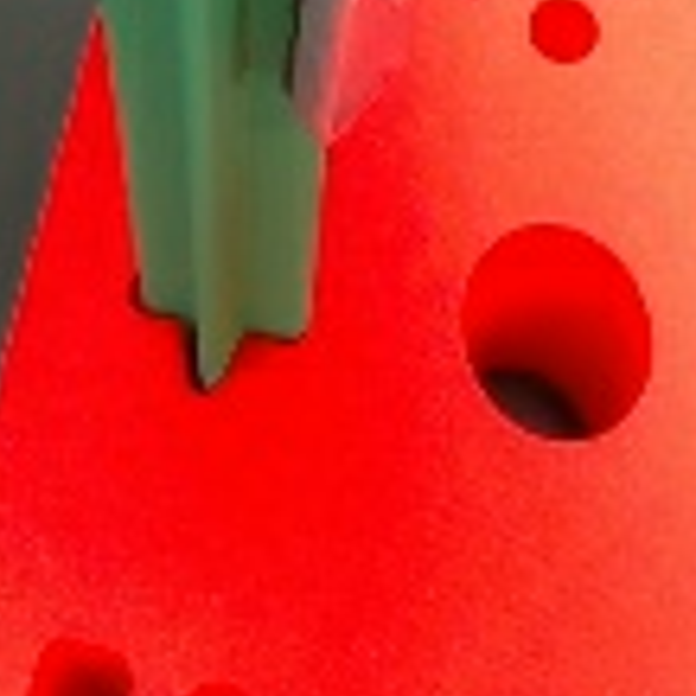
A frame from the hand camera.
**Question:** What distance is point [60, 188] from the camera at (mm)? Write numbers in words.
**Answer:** Two hundred eleven millimetres.

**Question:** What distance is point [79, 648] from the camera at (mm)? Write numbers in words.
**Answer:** One hundred eighty millimetres.

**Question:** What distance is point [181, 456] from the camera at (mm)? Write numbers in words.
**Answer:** One hundred ninety-one millimetres.

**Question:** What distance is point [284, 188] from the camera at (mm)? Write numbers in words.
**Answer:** One hundred sixty-two millimetres.

